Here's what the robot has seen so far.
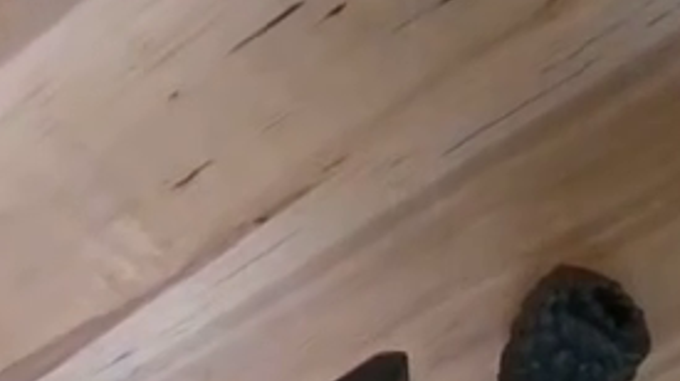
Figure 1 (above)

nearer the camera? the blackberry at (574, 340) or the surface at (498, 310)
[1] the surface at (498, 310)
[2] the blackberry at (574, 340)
[2]
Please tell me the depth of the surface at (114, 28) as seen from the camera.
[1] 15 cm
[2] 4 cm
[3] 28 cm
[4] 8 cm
[1]
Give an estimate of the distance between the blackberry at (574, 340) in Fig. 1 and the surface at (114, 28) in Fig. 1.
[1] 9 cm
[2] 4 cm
[1]
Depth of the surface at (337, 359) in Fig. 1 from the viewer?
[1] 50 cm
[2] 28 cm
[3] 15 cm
[3]
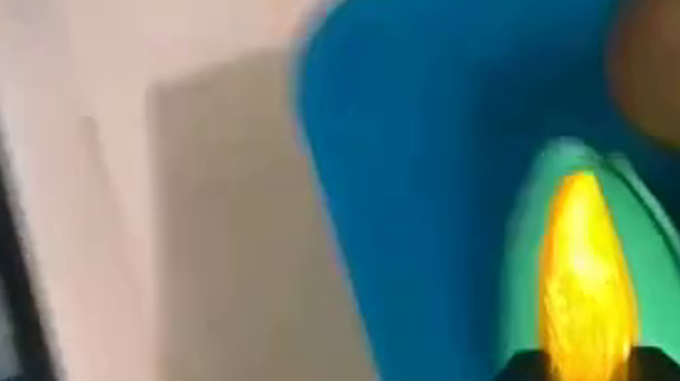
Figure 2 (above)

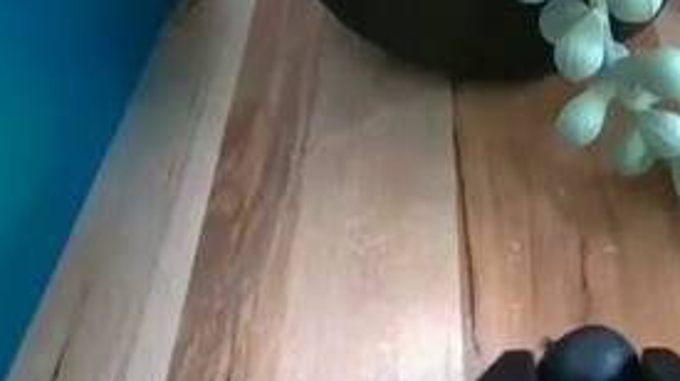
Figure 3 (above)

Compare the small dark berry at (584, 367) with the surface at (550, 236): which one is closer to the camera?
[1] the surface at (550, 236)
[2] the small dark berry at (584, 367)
[2]
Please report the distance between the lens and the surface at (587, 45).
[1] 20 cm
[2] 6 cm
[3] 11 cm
[3]
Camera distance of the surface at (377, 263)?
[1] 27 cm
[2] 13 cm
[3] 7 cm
[2]
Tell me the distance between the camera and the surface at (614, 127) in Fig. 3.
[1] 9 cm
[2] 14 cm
[2]
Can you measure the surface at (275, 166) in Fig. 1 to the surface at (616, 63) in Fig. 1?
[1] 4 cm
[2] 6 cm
[2]
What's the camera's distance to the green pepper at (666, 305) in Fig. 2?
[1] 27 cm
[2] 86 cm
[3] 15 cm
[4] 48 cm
[3]
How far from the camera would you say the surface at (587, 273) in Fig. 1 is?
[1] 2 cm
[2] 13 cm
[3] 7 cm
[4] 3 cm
[2]
